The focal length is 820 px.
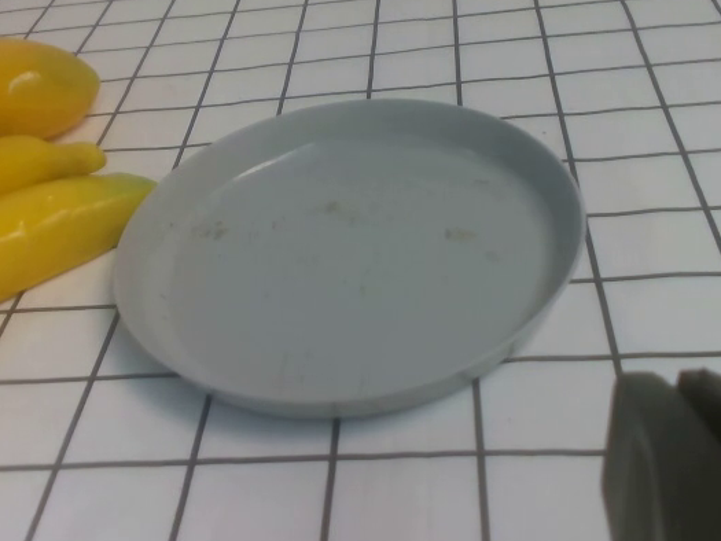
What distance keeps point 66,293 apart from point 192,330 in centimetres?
6.7

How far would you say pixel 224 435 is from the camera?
0.925 ft

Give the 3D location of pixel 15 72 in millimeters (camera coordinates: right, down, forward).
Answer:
(-173, -100, 416)

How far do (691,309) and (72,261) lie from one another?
0.249 metres

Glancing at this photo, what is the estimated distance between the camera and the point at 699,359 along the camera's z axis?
0.936 ft

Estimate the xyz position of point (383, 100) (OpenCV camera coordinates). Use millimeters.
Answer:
(11, -81, 396)

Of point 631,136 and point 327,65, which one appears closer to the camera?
point 631,136

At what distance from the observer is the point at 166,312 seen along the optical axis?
326 mm

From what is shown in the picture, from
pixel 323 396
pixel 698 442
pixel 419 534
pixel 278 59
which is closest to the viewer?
pixel 698 442

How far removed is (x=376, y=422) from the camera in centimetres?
28.0

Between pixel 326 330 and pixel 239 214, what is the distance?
8.5 cm

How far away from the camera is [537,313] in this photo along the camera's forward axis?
0.934ft

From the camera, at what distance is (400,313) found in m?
0.313

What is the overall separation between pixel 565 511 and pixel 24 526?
0.556ft

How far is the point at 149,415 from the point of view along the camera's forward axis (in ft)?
0.960

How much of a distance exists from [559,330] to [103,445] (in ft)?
0.546

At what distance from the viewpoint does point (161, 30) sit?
0.517 m

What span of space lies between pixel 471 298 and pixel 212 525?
0.412 ft

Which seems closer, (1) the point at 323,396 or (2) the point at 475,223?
(1) the point at 323,396

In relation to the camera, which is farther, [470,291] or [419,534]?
[470,291]

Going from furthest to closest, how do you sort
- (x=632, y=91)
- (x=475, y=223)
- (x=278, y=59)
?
(x=278, y=59), (x=632, y=91), (x=475, y=223)

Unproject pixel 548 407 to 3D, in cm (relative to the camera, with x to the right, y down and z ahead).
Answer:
(6.3, 4.6, 27.7)

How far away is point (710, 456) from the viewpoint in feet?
0.300
